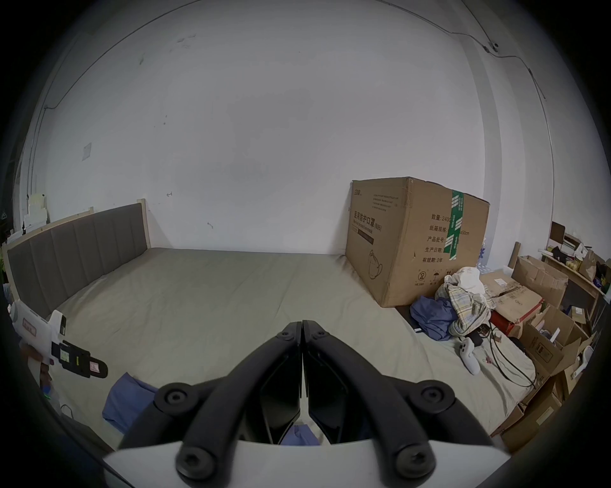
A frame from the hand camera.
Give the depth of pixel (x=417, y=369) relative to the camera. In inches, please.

13.9 inches.

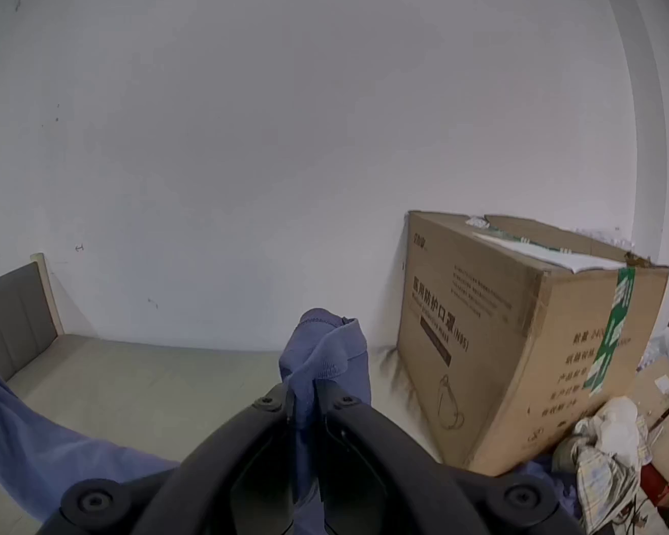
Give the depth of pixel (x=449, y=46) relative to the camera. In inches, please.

29.6 inches.

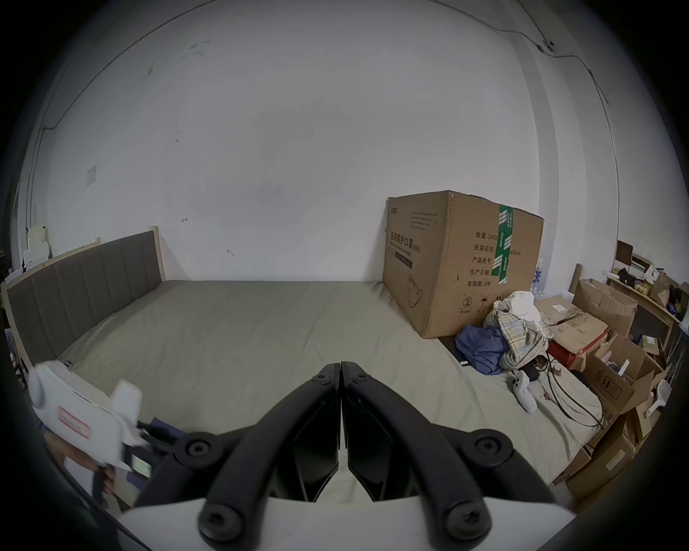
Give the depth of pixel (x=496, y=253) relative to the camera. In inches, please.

22.8 inches.

